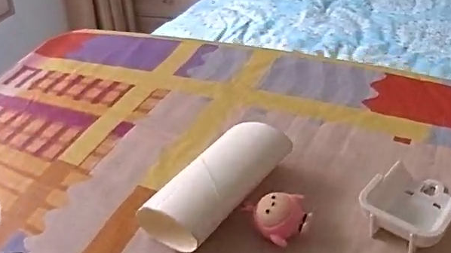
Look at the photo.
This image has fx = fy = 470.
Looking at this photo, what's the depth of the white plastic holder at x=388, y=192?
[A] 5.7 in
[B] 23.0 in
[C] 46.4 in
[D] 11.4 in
D
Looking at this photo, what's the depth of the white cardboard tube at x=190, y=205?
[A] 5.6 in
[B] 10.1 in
B
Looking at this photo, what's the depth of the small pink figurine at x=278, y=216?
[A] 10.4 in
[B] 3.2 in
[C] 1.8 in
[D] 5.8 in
A
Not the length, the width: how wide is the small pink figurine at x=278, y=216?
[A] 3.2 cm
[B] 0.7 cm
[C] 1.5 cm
A
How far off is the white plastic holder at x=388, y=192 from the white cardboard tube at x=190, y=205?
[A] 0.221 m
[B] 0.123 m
B
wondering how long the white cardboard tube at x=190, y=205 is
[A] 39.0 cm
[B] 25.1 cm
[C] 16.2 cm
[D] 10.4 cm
D
